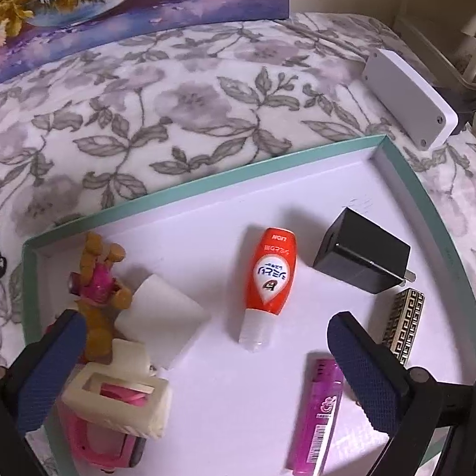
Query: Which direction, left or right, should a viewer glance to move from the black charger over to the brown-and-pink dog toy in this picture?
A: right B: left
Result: B: left
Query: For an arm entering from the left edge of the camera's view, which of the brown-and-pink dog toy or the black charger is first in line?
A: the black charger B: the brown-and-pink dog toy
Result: B: the brown-and-pink dog toy
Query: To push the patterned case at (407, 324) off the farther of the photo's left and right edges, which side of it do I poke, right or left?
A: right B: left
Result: A: right
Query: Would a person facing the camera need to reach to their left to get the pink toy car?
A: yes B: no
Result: B: no
